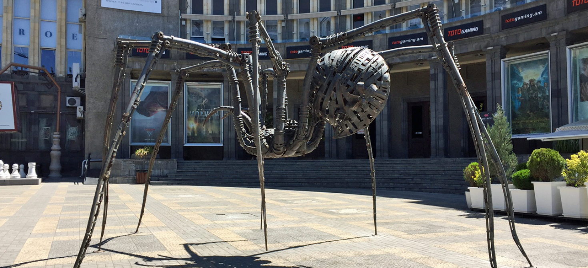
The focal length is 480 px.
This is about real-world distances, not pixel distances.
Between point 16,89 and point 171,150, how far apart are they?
11.9 meters

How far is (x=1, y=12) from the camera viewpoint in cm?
3775

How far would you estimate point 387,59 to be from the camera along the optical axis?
780 centimetres

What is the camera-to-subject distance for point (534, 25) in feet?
83.1

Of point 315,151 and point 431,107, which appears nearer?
point 431,107

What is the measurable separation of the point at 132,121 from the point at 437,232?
27.4 m

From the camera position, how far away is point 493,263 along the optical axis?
545 centimetres

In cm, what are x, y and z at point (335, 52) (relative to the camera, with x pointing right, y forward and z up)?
(63, 720, 123)

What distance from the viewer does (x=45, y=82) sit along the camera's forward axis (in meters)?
37.1

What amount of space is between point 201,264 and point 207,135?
1098 inches

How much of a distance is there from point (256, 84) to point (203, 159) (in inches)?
1235

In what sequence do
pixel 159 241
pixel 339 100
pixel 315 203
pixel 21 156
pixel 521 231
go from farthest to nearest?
1. pixel 21 156
2. pixel 315 203
3. pixel 521 231
4. pixel 159 241
5. pixel 339 100

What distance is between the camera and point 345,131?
23.6 ft

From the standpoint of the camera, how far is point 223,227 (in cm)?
1065

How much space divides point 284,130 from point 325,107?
90 centimetres

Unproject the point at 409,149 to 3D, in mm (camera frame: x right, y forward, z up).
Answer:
(8648, 35938, -1158)

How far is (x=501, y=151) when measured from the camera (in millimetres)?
14773

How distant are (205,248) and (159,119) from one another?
88.6 ft

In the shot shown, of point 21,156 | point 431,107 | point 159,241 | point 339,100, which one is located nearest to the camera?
point 339,100

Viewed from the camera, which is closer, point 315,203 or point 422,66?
point 315,203

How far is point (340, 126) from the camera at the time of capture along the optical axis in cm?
720

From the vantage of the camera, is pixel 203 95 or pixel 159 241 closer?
pixel 159 241

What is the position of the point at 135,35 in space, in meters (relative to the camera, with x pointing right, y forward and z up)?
(-11.41, 34.47, 7.11)
